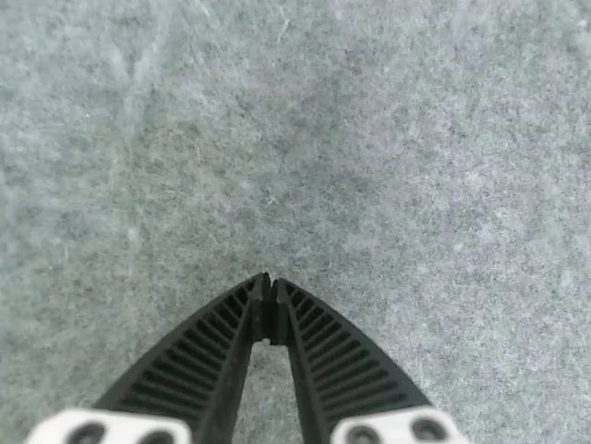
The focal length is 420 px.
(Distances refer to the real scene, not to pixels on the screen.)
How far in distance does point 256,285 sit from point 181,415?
48 mm

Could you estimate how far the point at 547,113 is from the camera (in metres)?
0.194

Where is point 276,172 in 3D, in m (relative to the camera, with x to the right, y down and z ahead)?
(-0.005, -0.016, 0.151)

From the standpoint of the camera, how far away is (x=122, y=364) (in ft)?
0.411

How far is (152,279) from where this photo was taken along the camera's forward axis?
0.132 metres

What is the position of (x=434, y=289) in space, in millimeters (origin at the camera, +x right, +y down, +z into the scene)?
(56, 29, 163)

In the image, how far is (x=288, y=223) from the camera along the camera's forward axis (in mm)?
149

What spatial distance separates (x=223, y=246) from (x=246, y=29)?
8.1 centimetres

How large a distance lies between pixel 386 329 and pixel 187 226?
0.081 meters

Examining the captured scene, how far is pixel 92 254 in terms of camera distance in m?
0.128

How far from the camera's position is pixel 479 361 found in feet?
0.541

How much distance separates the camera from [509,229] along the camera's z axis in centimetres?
17.9

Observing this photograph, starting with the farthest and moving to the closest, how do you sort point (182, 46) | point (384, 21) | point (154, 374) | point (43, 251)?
point (384, 21) → point (182, 46) → point (43, 251) → point (154, 374)

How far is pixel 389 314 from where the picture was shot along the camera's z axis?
157mm

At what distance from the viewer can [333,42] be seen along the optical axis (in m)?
0.166

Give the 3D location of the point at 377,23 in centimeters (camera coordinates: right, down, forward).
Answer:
(3.5, -7.9, 17.3)

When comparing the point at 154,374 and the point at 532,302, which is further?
the point at 532,302

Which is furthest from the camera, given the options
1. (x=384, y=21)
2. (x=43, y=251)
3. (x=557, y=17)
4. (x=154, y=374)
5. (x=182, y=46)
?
(x=557, y=17)

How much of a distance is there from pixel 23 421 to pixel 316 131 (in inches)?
5.10

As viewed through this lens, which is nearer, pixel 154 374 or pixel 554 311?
pixel 154 374

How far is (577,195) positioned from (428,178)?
78 millimetres

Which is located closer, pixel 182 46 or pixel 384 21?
pixel 182 46

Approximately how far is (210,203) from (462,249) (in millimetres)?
102
